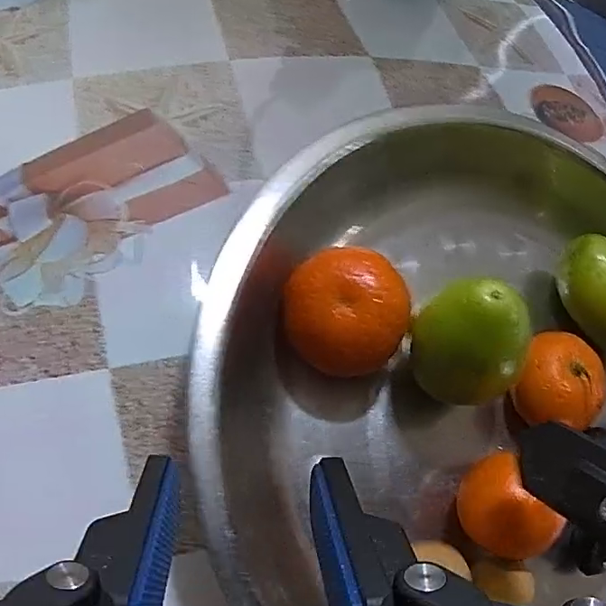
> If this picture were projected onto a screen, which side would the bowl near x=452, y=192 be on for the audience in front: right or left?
right
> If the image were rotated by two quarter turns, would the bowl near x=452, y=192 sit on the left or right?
left
